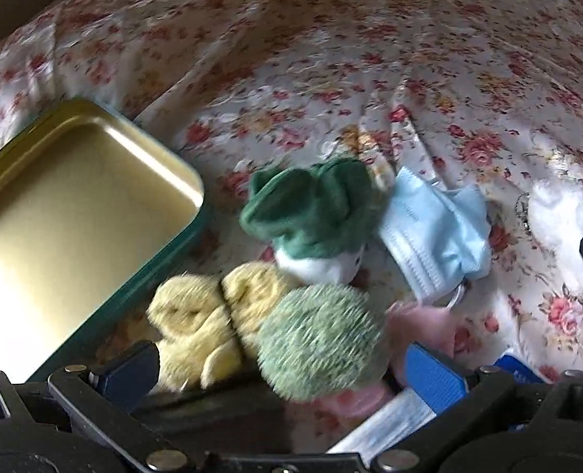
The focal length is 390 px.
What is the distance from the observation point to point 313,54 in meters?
0.409

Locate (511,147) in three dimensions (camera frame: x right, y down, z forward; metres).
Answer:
(0.198, -0.082, 0.308)

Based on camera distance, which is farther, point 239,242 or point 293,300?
point 239,242

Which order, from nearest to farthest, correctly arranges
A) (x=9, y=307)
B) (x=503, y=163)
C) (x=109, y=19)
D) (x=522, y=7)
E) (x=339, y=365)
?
(x=339, y=365) < (x=9, y=307) < (x=503, y=163) < (x=109, y=19) < (x=522, y=7)

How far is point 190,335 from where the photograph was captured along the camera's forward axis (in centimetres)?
20.4

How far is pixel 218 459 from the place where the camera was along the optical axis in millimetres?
61

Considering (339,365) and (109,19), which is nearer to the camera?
(339,365)

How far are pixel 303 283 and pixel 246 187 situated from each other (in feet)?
0.348

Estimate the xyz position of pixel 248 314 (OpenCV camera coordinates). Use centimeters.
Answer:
(-2.3, 4.2, 20.7)

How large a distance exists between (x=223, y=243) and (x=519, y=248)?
0.216 metres

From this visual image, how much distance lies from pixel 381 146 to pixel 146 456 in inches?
11.41

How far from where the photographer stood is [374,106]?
1.115 ft

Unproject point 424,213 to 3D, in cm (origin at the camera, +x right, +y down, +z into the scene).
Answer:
(7.9, -1.4, 22.5)

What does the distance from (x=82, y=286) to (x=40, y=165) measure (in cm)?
14.6

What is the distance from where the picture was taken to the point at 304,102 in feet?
1.150

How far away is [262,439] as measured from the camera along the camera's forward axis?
0.550 ft

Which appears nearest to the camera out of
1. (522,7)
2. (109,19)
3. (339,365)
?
(339,365)

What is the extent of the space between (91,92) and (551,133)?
45.0 cm

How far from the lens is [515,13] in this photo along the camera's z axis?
504 millimetres

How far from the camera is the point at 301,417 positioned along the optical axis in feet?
0.677

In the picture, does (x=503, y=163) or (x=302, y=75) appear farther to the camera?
(x=302, y=75)

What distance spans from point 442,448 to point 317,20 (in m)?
0.521

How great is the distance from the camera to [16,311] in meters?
0.239
